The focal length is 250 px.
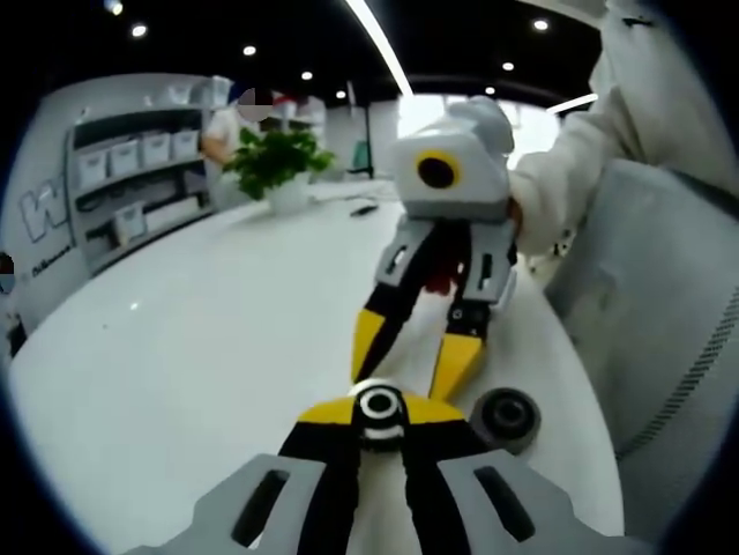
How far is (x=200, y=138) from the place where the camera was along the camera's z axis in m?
1.657

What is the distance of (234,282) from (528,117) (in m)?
5.651

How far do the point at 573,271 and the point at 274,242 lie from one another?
0.499 m

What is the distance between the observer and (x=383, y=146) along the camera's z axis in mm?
4484

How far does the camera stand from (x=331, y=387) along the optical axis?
15.3 centimetres

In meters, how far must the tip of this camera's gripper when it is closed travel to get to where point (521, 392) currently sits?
0.082

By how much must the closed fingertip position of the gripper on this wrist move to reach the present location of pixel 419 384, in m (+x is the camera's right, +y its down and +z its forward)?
(0.026, 0.009, 0.038)

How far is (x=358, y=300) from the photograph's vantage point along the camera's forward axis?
252 mm

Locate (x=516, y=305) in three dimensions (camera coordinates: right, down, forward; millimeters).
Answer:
(147, 24, 227)

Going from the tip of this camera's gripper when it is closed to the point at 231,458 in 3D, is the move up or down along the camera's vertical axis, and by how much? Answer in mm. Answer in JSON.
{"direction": "down", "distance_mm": 44}

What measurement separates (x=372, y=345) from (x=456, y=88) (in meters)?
5.555

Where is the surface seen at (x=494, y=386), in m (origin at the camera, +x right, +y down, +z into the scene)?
(0.081, 0.071, 0.143)

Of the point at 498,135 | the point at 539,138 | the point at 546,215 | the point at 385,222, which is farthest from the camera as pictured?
the point at 539,138

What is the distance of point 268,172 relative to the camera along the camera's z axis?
0.631m

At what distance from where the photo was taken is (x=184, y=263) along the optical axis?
40.8 centimetres

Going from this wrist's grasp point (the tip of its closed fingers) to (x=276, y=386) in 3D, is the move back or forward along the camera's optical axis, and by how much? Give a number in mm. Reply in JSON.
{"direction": "forward", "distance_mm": 37}

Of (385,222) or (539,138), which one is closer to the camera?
(385,222)

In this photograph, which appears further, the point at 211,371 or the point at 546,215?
the point at 546,215

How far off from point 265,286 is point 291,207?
20.86 inches

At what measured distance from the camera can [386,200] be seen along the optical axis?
0.809m

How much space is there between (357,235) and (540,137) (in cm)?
539.1

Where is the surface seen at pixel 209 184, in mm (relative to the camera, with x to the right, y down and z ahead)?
(-1596, -947, 1839)

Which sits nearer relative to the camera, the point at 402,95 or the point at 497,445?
the point at 497,445

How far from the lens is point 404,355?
0.179 m

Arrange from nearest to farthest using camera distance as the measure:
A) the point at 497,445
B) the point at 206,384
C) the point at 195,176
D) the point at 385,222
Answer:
the point at 497,445
the point at 206,384
the point at 385,222
the point at 195,176

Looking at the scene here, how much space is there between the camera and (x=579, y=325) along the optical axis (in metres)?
0.189

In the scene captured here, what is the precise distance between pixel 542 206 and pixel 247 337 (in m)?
0.319
